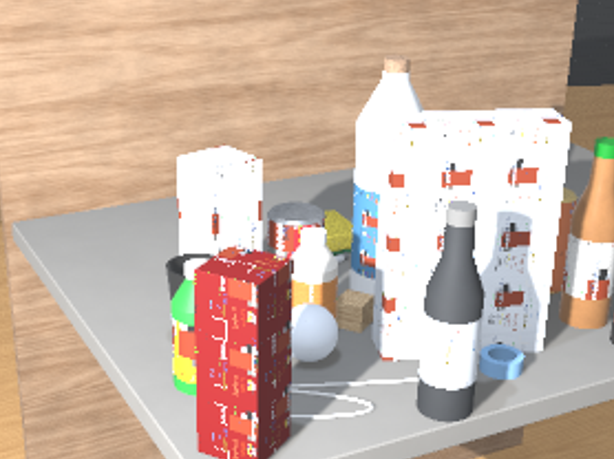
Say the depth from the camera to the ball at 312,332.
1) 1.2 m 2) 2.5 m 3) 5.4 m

1)

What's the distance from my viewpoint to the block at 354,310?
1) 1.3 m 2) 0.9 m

1)

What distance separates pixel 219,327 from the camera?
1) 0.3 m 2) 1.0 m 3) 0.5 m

2)

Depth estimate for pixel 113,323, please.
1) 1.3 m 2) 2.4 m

1)

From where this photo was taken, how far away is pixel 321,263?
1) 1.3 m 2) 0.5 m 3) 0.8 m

1)

